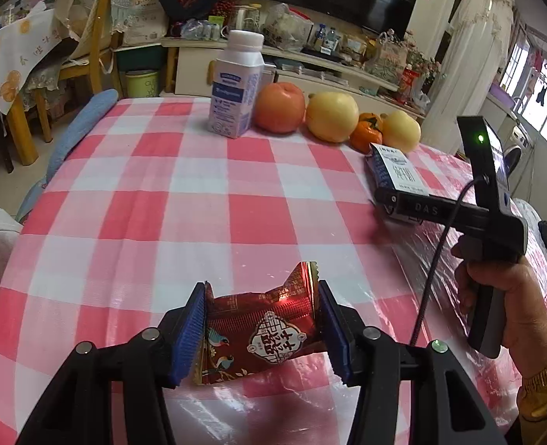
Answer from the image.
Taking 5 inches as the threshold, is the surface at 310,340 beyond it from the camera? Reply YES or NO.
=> NO
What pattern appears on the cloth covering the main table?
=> A checked pattern
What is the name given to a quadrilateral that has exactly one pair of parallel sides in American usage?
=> Such a quadrilateral is called a trapezoid.
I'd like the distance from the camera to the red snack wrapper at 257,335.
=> 4 inches
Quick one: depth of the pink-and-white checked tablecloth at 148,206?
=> 7 inches
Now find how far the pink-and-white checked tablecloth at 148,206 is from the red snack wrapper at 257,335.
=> 6 inches
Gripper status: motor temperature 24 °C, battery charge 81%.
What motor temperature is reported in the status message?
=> 24 °C
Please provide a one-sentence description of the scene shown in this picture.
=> A black gripper holds a shiny packet above a cloth-covered table, while a person's hand at the right operates another black gripper and several round items stand at the far end.
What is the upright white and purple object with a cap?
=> It is a bottle.
